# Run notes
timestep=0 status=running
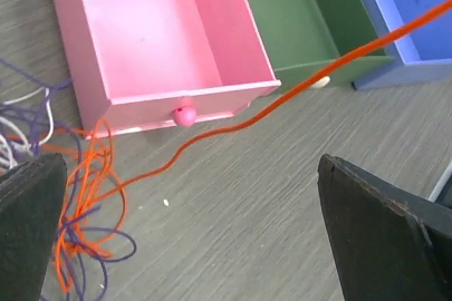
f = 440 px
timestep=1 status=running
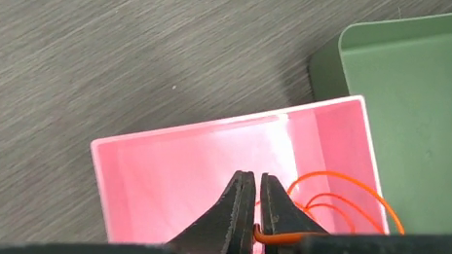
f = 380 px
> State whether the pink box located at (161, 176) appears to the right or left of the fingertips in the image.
left
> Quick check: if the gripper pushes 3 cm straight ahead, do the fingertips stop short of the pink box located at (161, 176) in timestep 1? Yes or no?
Yes
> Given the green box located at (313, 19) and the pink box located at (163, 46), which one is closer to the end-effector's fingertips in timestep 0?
pink box
